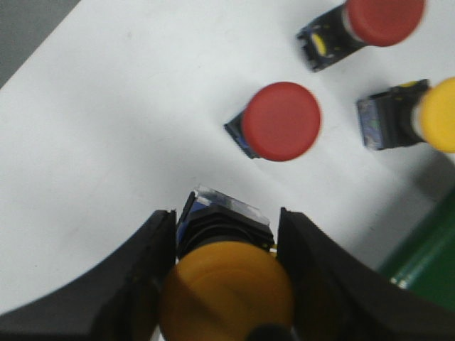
The width of the red button @ (281, 116) is 3.7 cm.
Seen from the camera, the red button @ (281, 116) lies at a depth of 15.8 cm.
